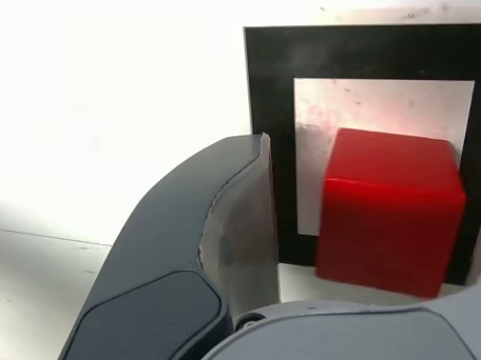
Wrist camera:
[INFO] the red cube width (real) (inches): 1.6
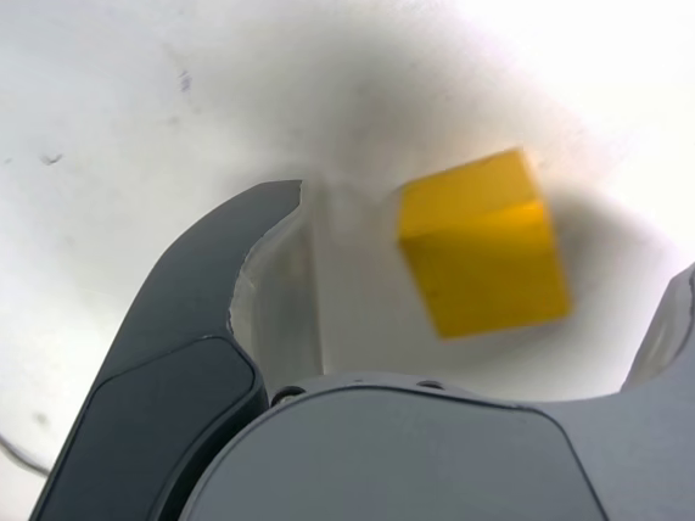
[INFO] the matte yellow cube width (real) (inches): 1.6
